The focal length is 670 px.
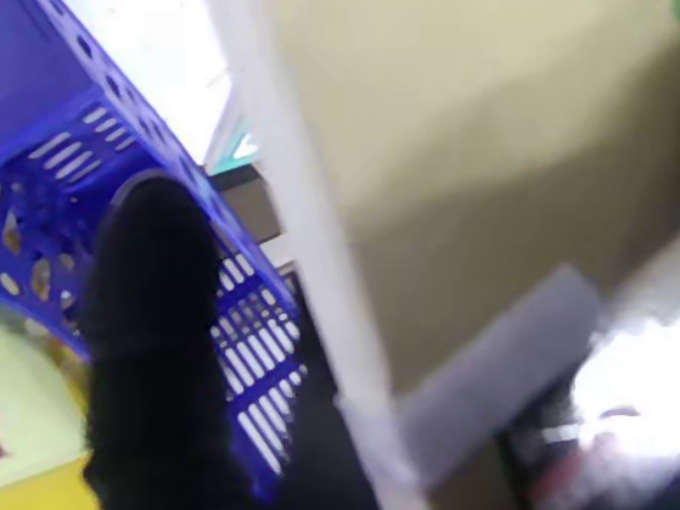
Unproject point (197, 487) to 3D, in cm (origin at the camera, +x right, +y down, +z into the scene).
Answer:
(-2.1, 3.4, 10.3)

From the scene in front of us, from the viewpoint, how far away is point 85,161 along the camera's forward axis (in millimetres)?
391

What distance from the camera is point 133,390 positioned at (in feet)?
0.360

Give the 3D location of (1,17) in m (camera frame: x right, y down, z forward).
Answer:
(-0.090, -0.064, 0.182)

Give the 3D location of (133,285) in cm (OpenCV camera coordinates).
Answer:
(-3.2, 0.5, 10.9)

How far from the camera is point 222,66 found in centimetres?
43.2

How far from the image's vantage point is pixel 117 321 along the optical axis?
0.360 feet

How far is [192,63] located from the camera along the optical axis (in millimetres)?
413

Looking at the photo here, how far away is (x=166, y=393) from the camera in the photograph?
0.110m

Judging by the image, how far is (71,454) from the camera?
0.926 feet

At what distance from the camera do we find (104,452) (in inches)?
4.27

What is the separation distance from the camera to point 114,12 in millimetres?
340
